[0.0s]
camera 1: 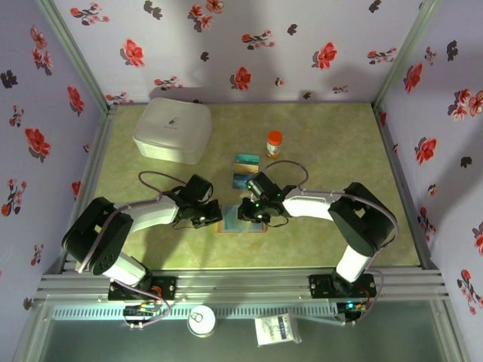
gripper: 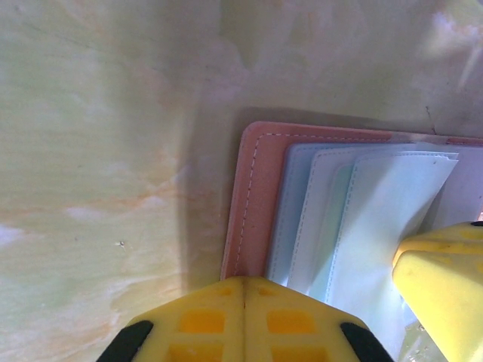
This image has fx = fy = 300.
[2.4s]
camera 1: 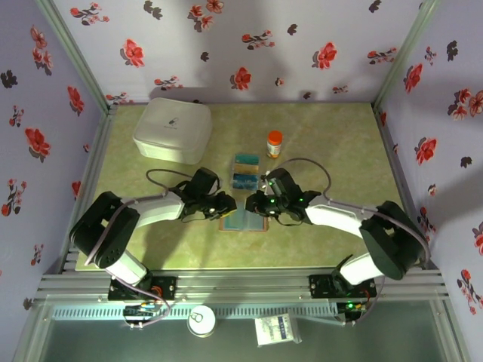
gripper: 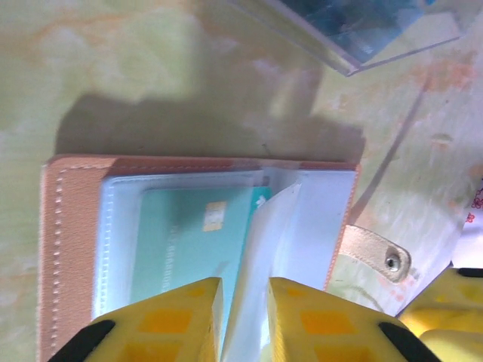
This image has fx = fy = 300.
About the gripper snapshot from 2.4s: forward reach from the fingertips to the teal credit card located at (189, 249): 0.6 in
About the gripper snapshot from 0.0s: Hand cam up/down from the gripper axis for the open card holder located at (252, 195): Up
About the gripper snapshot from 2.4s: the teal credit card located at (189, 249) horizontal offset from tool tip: Left 0.8 in
